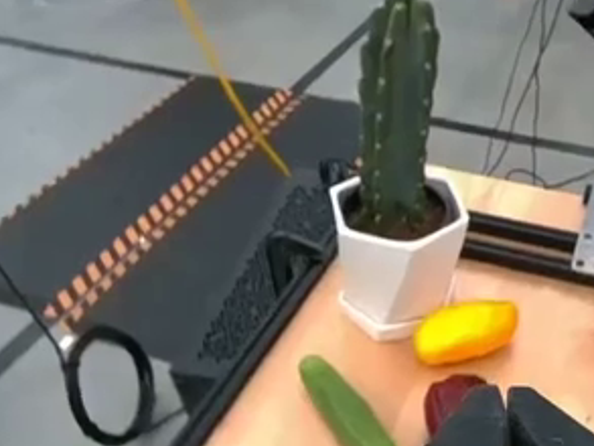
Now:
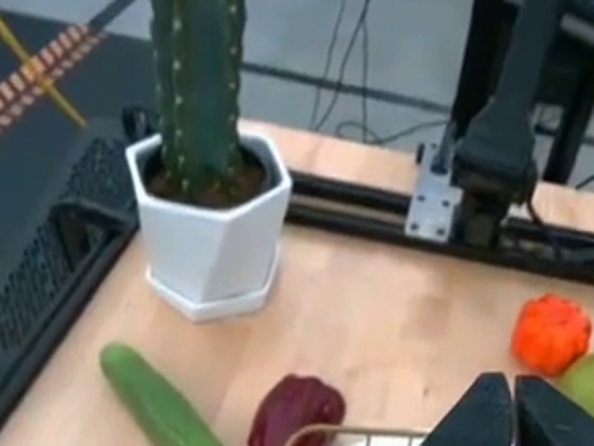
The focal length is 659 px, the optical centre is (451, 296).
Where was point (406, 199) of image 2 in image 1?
[573, 237]
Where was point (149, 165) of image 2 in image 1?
[347, 202]
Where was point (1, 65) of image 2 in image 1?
[223, 126]
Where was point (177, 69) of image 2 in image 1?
[379, 120]
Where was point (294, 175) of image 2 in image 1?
[471, 213]
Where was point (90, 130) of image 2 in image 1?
[293, 179]
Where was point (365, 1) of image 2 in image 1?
[537, 55]
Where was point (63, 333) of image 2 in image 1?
[272, 345]
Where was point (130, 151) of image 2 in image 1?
[333, 190]
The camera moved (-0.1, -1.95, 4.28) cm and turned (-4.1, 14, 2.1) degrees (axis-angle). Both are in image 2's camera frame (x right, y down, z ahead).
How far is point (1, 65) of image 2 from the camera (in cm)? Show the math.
Same point in image 1: (223, 126)
Lens distortion: too large to triangulate
Depth by eye ≈ 225.3 cm
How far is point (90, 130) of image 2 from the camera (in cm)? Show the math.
Same point in image 1: (293, 179)
Lens distortion: small
With the camera's turn undone = (293, 179) rotated by (4.1, -14, -2.1) degrees = (98, 125)
Parallax in x = 98 - 90 = 8 px, too small to triangulate
Depth by eye ≈ 118.6 cm
